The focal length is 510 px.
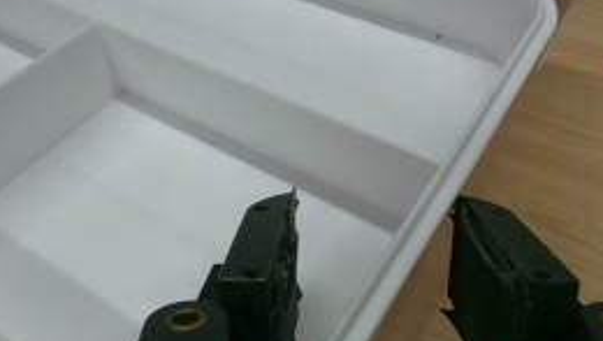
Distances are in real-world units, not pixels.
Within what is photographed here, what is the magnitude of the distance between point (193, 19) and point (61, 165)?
7.8 centimetres

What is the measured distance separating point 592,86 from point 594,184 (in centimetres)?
8.1

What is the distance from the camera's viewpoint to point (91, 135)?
0.141m

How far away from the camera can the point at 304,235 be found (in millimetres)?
108

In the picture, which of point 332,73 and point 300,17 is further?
point 300,17

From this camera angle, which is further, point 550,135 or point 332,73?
point 550,135

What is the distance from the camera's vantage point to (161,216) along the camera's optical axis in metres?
0.115

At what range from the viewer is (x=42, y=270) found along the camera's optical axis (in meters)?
0.104

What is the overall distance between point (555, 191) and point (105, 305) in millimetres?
228

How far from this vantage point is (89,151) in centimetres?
13.5

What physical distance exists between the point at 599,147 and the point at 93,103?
0.254 metres

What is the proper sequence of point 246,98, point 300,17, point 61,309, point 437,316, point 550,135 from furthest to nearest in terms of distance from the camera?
point 550,135 → point 437,316 → point 300,17 → point 246,98 → point 61,309

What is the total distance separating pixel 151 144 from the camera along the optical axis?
0.446 ft

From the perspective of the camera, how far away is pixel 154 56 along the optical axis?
14.0 cm

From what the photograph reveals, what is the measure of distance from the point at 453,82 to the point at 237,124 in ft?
0.213

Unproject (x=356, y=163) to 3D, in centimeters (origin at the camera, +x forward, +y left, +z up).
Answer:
(11.2, -1.2, 0.1)

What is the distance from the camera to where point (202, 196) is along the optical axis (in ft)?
0.395

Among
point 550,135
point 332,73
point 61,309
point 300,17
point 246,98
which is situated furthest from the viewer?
point 550,135

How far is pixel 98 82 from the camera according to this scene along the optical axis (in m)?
0.148

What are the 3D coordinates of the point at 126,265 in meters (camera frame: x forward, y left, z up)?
(0.104, 0.036, -0.020)

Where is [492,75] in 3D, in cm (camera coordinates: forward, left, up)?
(15.0, -5.7, 2.8)

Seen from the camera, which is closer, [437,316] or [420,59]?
[420,59]

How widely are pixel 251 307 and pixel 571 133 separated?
265mm
